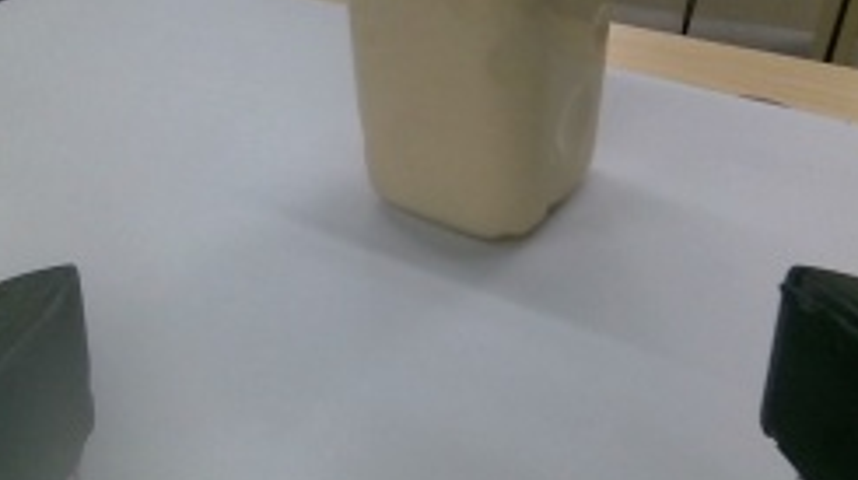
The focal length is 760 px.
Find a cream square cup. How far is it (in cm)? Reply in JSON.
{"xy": [478, 50], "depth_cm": 25.7}
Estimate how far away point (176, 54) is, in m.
0.491
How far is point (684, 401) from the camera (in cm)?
24.4
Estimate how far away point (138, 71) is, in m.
0.477
